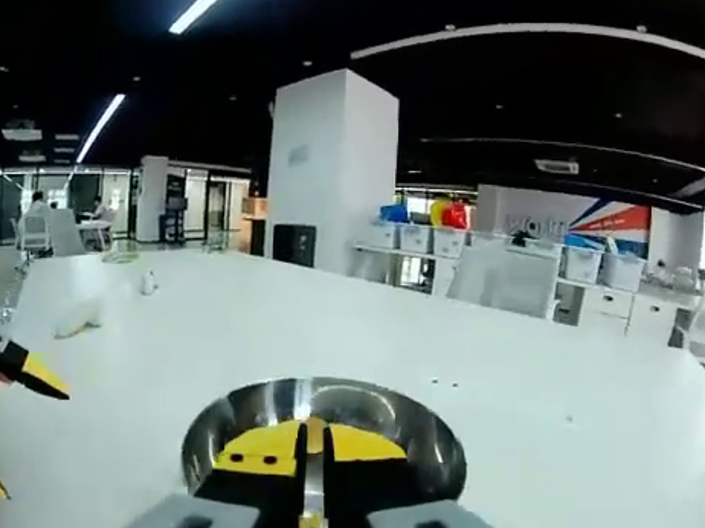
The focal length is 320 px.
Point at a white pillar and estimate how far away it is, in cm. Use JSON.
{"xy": [336, 122], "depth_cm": 284.3}
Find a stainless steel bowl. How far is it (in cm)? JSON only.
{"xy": [363, 405], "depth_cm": 26.9}
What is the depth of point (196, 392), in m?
0.401
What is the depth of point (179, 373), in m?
0.446
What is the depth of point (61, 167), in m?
5.092
